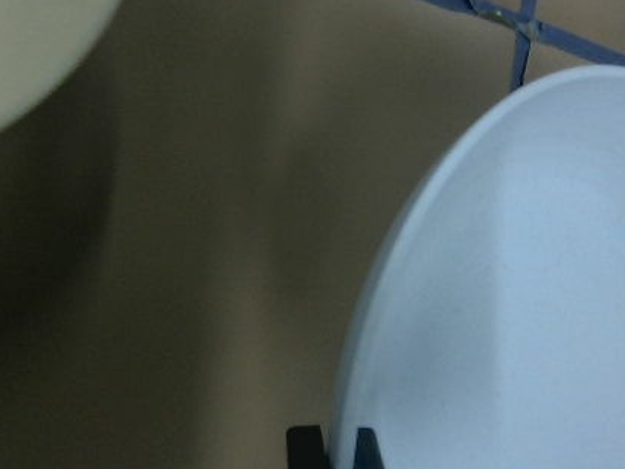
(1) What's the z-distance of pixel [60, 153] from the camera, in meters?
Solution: approx. 0.21 meters
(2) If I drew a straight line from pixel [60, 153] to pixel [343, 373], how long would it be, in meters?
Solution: approx. 0.11 meters
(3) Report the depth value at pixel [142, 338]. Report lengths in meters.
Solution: approx. 0.23 meters
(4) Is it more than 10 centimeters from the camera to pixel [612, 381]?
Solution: yes
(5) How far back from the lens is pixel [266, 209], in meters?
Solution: approx. 0.25 meters
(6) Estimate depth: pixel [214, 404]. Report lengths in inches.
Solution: approx. 10 inches
